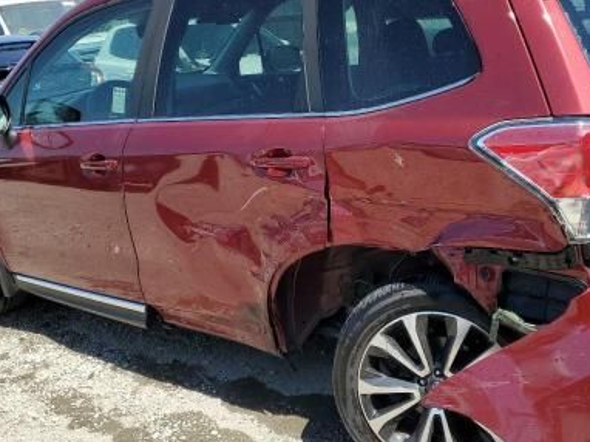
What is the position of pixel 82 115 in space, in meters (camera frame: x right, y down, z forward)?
(-0.95, -0.48, 3.66)

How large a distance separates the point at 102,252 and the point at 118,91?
0.74m

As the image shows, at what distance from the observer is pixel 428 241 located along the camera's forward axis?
8.11ft

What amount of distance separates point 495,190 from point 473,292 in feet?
1.18

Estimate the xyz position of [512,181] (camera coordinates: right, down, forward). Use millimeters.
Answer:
(619, -112, 2215)

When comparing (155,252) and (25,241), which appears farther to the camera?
(25,241)

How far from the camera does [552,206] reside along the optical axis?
7.07ft

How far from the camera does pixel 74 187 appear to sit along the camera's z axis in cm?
364

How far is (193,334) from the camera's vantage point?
429cm

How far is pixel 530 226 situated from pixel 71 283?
2.49m

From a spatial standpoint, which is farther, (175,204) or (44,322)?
(44,322)

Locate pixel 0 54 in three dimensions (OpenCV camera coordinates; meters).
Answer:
(-3.22, -1.83, 8.97)

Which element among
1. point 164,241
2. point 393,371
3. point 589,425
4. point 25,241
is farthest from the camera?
point 25,241

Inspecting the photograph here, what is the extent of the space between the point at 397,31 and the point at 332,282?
0.98 metres

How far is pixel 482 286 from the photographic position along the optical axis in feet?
7.93

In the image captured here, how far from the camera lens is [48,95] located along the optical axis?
153 inches

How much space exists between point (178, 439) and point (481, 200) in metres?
1.74

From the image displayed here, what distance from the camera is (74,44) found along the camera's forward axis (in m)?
3.84

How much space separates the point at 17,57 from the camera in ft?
29.0

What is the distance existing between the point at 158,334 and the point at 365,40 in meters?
2.33

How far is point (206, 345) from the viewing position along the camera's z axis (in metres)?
4.17

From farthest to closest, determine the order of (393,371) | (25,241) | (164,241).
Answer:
(25,241) → (164,241) → (393,371)

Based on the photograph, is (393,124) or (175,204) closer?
(393,124)
